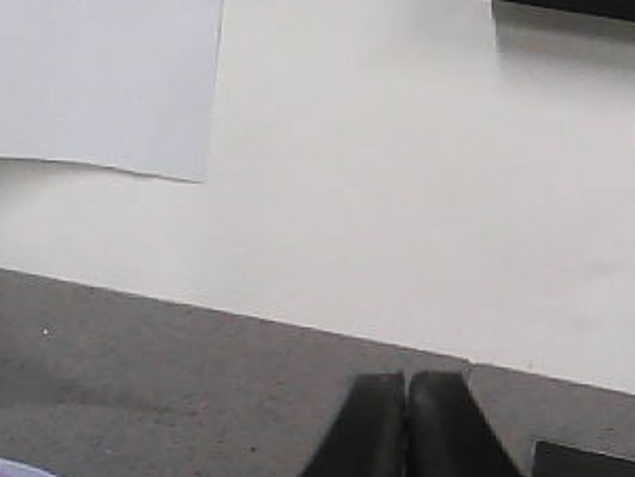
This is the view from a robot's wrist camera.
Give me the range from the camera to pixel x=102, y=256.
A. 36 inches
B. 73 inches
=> A.
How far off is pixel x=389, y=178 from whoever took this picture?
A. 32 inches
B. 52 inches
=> A.
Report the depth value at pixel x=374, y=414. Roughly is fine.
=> 4 inches
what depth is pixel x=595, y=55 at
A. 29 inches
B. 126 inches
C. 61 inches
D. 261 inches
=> A.
